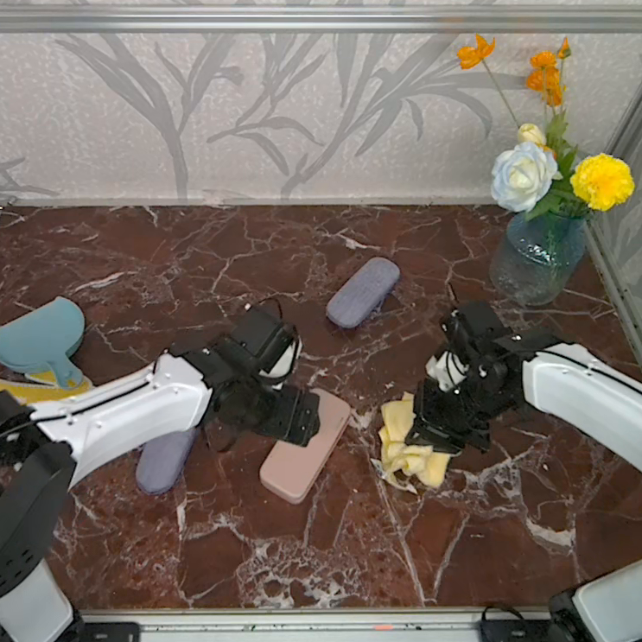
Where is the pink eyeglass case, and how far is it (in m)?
(291, 469), 0.878 m
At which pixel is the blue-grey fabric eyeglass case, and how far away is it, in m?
(162, 460), 0.877 m
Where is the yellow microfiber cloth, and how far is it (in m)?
(400, 459), 0.816 m
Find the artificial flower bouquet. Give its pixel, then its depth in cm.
(570, 189), 86.1 cm
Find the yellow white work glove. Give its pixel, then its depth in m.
(40, 385), 0.979 m
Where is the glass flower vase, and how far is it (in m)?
(536, 255), 1.008 m
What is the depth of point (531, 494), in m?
0.882
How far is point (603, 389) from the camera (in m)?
0.561
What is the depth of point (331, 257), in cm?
115.4
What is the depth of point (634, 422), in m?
0.519
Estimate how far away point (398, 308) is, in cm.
108.5
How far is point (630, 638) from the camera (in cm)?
61.2
